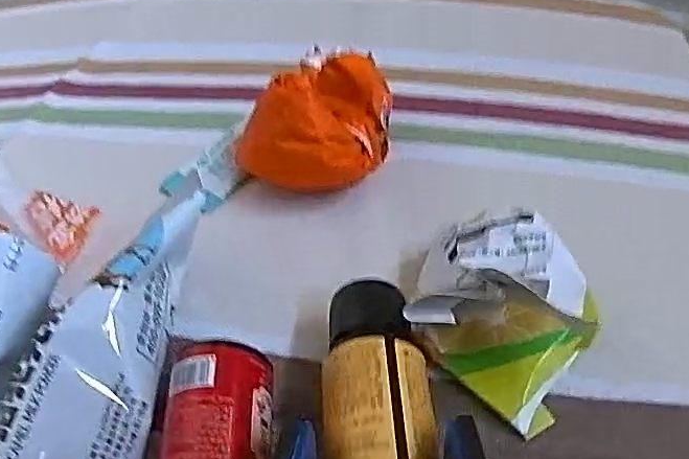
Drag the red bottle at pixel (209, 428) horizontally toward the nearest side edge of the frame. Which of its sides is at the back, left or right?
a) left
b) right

b

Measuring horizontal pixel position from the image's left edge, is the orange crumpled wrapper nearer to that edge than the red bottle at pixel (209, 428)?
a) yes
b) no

b

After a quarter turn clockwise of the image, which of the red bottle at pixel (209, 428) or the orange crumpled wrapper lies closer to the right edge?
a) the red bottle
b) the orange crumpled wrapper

b

